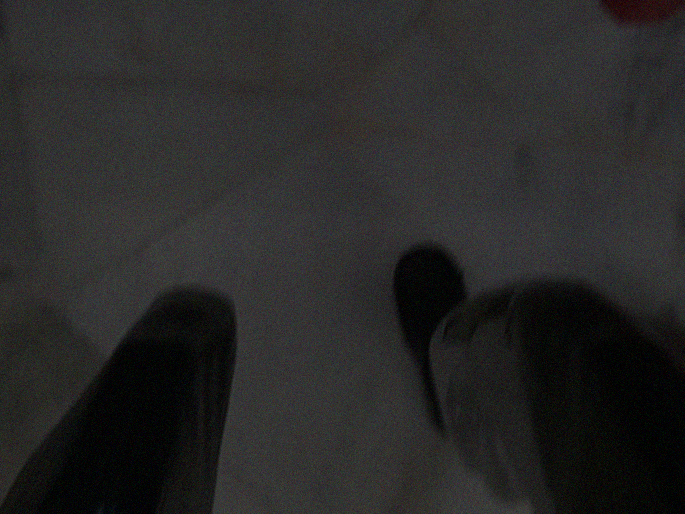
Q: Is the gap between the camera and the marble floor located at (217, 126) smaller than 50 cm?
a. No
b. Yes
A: a.
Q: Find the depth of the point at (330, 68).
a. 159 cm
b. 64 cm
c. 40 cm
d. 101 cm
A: b.
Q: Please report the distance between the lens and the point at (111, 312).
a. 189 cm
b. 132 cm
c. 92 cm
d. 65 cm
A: d.
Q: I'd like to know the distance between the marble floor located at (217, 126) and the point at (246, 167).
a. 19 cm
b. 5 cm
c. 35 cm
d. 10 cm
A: b.
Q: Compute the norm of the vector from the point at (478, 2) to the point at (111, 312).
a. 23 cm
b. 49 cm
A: b.
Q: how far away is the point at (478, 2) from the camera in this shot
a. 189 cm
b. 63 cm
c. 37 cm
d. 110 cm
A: b.
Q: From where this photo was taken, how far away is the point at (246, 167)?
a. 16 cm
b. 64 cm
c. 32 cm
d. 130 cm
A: b.
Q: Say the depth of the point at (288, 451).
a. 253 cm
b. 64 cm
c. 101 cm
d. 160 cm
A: b.
